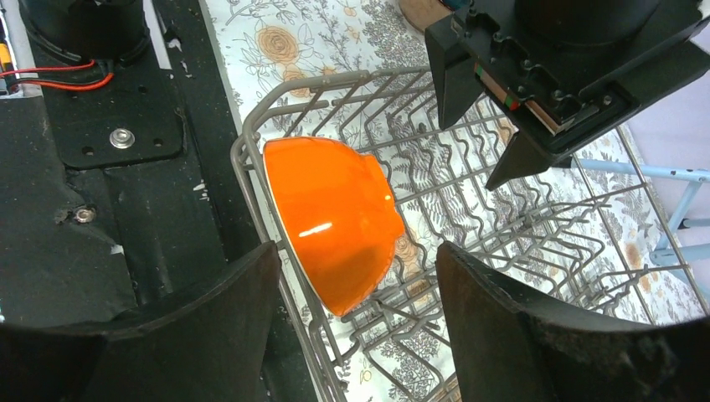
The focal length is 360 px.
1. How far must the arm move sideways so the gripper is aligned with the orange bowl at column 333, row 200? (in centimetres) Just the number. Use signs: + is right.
-1.2
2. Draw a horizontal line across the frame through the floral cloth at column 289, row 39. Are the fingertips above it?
no
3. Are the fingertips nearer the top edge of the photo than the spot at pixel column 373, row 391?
yes
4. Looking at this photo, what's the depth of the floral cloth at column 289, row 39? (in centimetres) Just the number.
34.0
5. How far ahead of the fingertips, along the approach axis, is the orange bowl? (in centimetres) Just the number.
3.8
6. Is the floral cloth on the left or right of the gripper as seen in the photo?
left
